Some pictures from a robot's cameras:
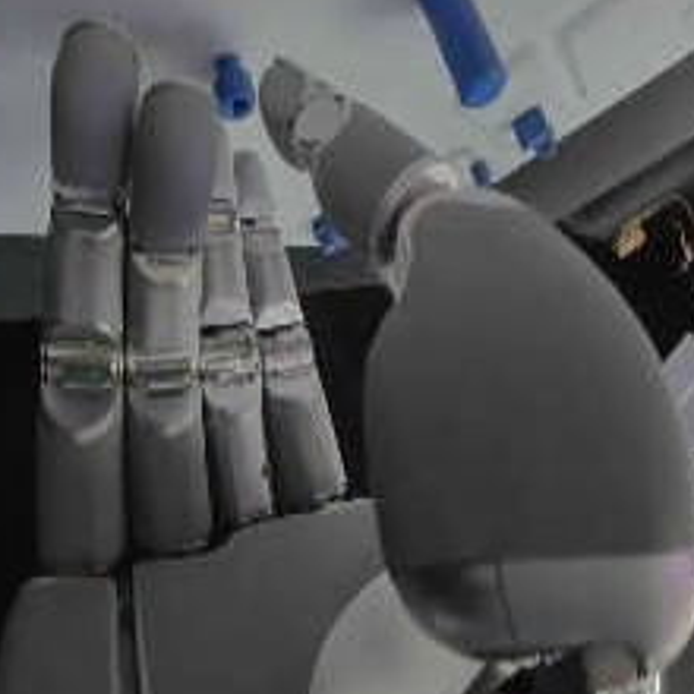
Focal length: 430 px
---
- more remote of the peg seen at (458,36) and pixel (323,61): pixel (323,61)
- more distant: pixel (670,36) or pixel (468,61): pixel (670,36)
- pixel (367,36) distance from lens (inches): 6.1
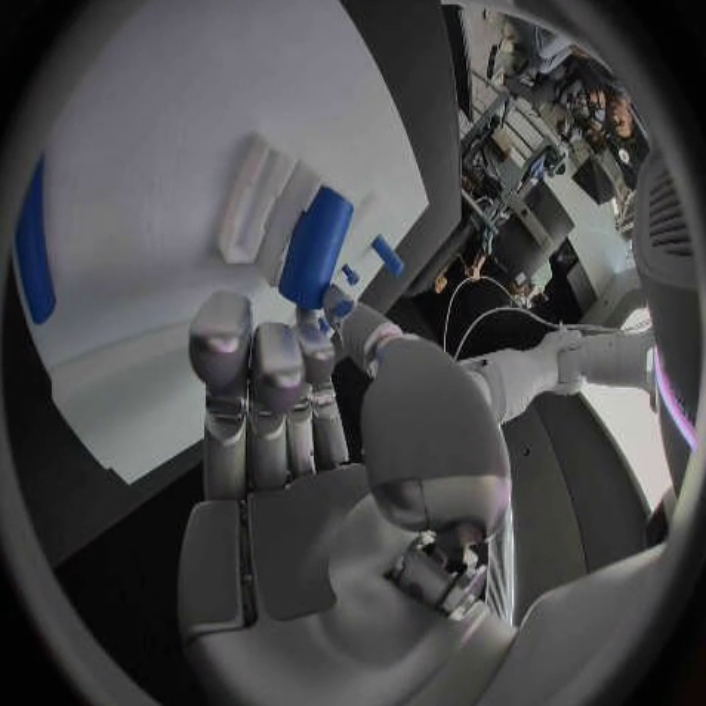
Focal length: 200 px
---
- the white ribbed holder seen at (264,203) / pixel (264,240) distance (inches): 1.1
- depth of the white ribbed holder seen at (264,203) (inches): 3.6
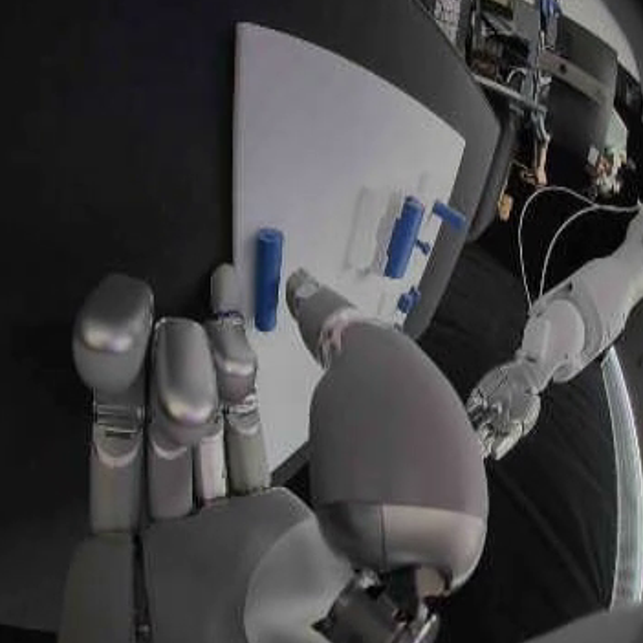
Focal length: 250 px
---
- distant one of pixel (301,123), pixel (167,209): pixel (301,123)
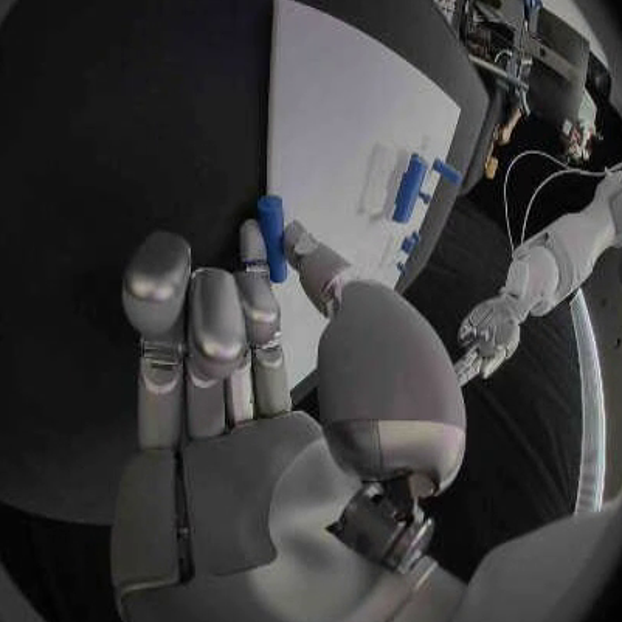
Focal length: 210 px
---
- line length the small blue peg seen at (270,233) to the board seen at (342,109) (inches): 3.4
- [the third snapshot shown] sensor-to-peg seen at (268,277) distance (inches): 5.2
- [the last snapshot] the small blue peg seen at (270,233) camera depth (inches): 4.6
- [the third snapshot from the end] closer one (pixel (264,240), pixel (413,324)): pixel (264,240)
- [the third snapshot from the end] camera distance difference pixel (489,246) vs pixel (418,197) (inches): 29.5
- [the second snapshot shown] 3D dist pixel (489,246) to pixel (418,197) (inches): 43.6
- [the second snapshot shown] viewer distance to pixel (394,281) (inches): 19.2
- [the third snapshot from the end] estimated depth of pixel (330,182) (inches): 4.8
